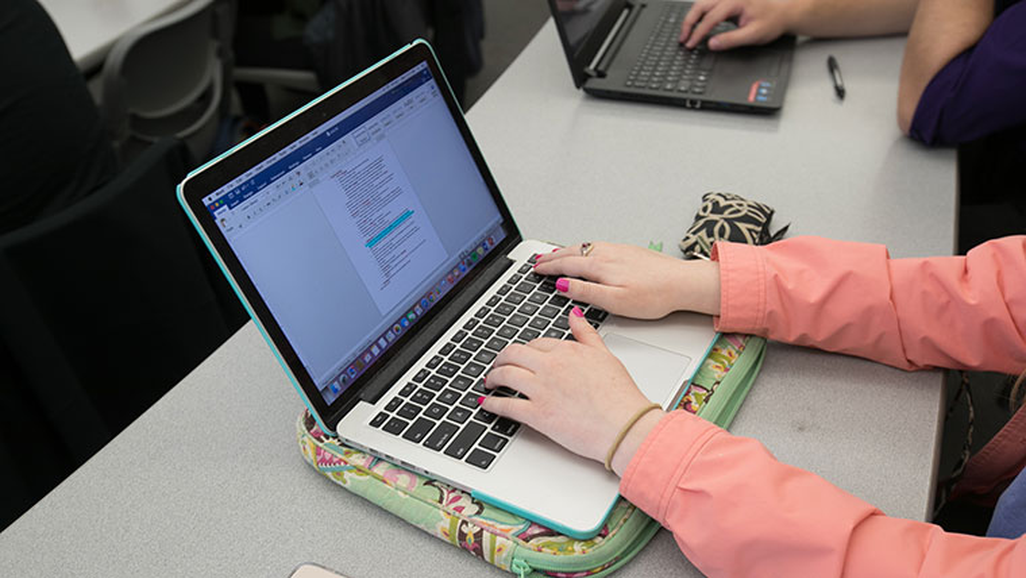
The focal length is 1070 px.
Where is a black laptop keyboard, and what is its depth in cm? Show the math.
Pixel: (465, 370)
Opposite edges: (419, 443), (554, 281)
Size in pixels = √((554 − 419)² + (443 − 281)²) = 211 px
Real size ≈ 16.2 cm
Distance = focal length × real size ÷ size in pixels = 1070 × 16.2 ÷ 211 = 82.2 cm
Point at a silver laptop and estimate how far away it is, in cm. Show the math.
Pixel: (413, 288)
Opposite edges: (267, 130), (612, 503)
Size in pixels = √((612 − 267)² + (503 − 130)²) = 508 px
Real size ≈ 38.8 cm
Distance = focal length × real size ÷ size in pixels = 1070 × 38.8 ÷ 508 = 81.7 cm
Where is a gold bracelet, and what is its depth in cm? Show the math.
Pixel: (624, 432)
Opposite edges: (606, 470), (650, 404)
Size in pixels = √((650 − 606)² + (470 − 404)²) = 79 px
Real size ≈ 5.5 cm
Distance = focal length × real size ÷ size in pixels = 1070 × 5.5 ÷ 79 = 74.5 cm
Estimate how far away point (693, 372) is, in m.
0.828
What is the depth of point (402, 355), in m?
0.844
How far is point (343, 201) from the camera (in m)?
0.817
